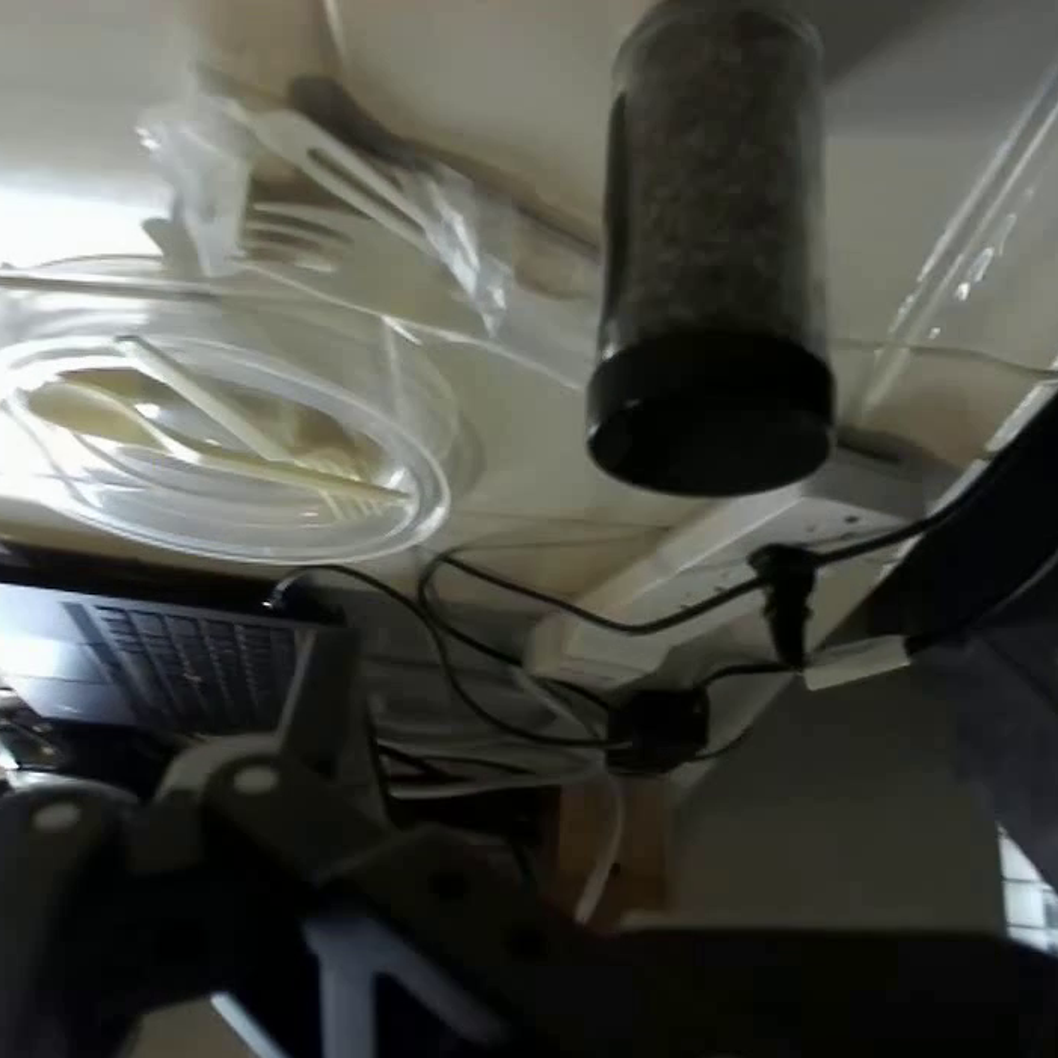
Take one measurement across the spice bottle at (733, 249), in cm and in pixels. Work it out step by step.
Physical span ≈ 3.8 cm
Endpoints: (605, 249), (818, 249)
Apparent span = 818 - 605 = 213 px
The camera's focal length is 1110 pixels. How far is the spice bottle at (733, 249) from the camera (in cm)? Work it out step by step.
Distance from the camera = focal length * physical span / apparent span = 1110 * 3.8 / 213 = 19.8 cm
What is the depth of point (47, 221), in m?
0.311
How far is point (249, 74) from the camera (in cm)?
25.0
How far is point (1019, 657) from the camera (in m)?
0.145
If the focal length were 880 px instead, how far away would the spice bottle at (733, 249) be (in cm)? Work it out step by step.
Distance from the camera = focal length * physical span / apparent span = 880 * 3.8 / 213 = 15.7 cm
